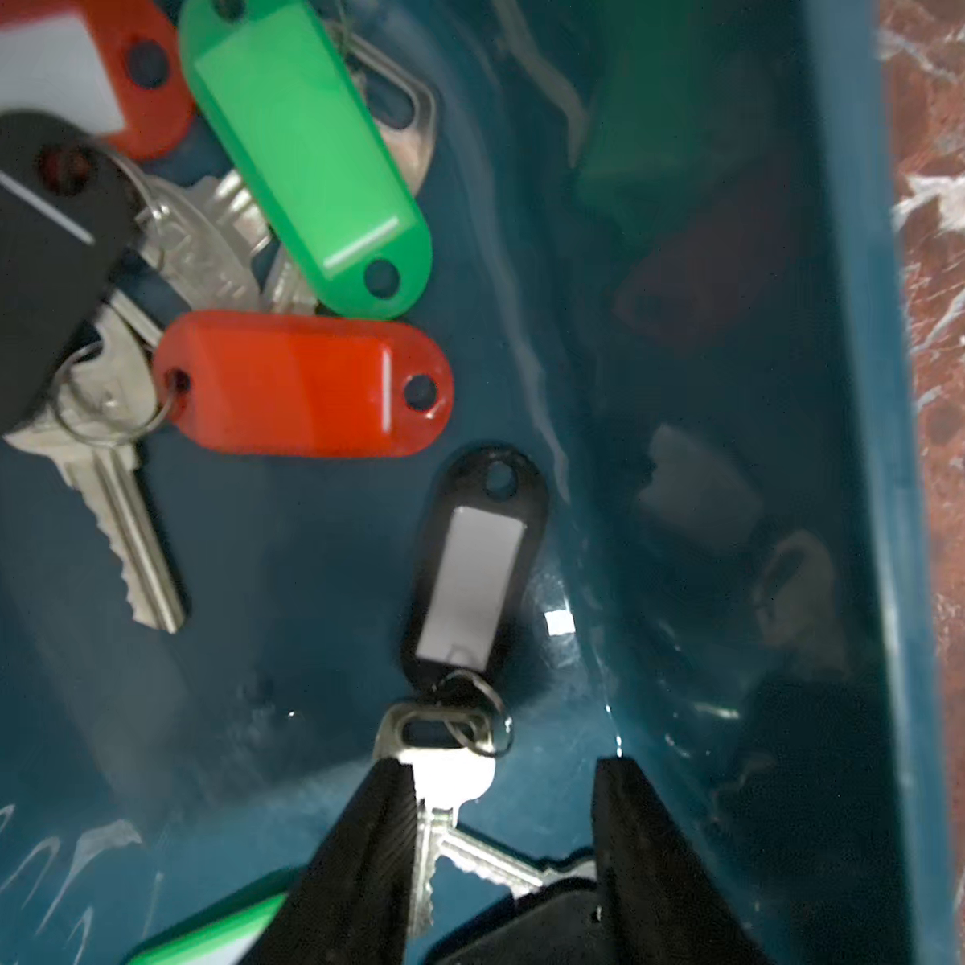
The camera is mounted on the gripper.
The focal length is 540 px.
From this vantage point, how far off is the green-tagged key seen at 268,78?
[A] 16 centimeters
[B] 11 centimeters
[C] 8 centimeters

[C]

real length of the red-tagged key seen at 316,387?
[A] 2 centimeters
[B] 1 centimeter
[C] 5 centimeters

[C]

